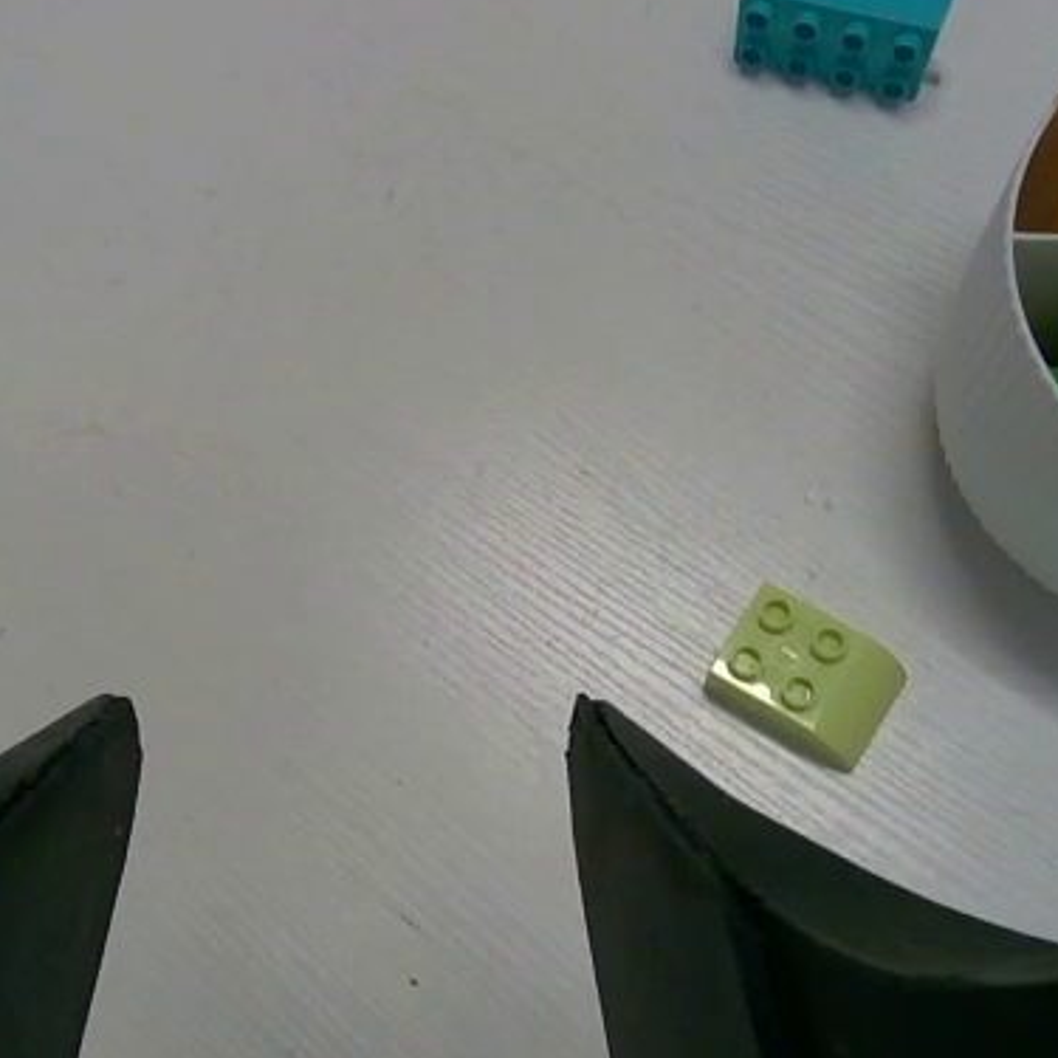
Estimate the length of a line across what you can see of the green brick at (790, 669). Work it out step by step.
Actual size ≈ 4.7 cm
Endpoints: (731, 635), (880, 721)
Size in the image = √((880 − 731)² + (721 − 635)²) = 172 px
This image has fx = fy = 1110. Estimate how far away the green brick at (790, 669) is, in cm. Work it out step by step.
Depth = focal length × actual size ÷ size in the image = 1110 × 4.7 ÷ 172 = 30.3 cm
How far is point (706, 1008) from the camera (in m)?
0.09
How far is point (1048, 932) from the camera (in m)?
0.29
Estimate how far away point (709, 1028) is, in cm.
8.8
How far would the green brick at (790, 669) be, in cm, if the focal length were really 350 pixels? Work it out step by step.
Depth = focal length × actual size ÷ size in the image = 350 × 4.7 ÷ 172 = 9.6 cm
